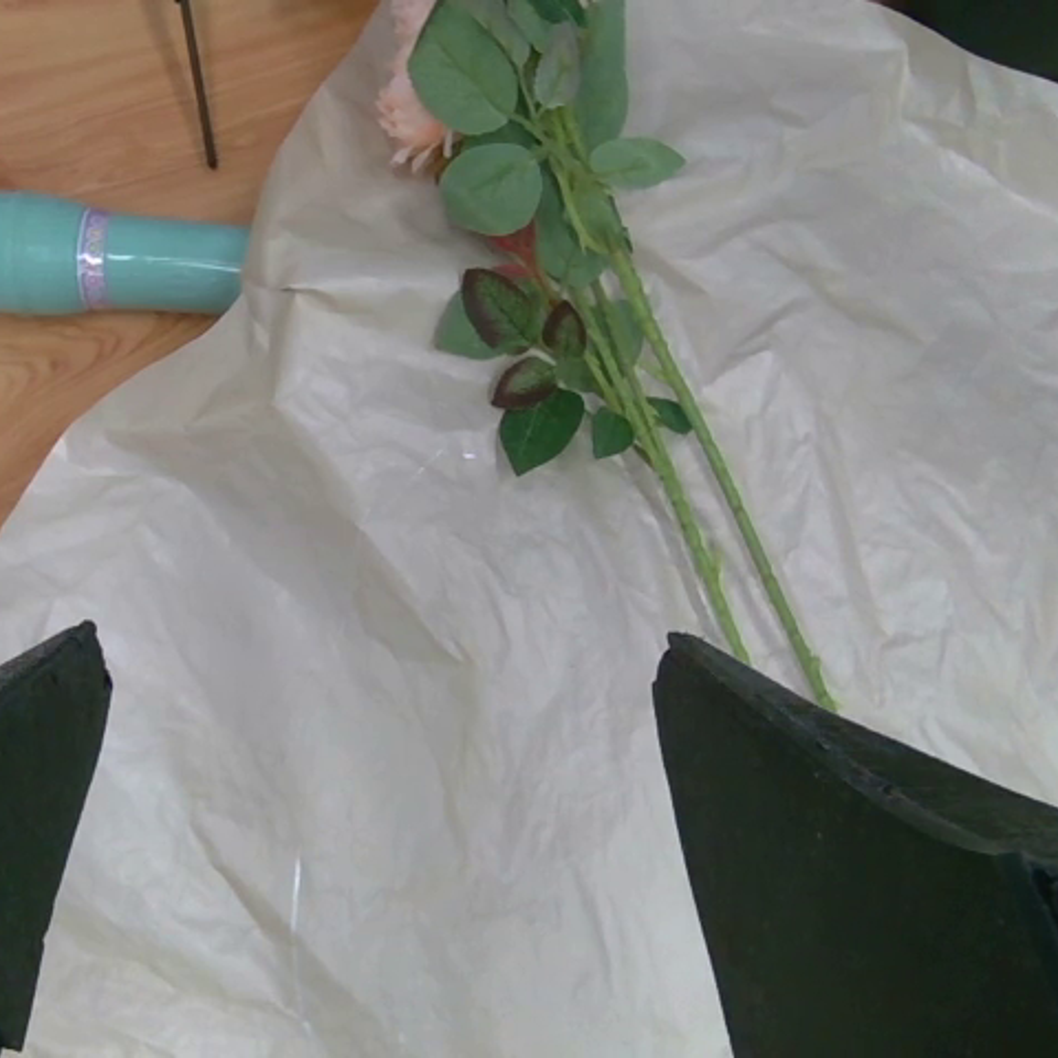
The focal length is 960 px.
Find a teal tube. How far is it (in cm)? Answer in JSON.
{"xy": [18, 252], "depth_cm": 33.8}
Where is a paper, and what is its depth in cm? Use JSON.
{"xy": [979, 281], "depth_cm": 38.6}
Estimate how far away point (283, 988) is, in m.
0.314
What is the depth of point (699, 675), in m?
0.128
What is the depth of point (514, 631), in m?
0.356
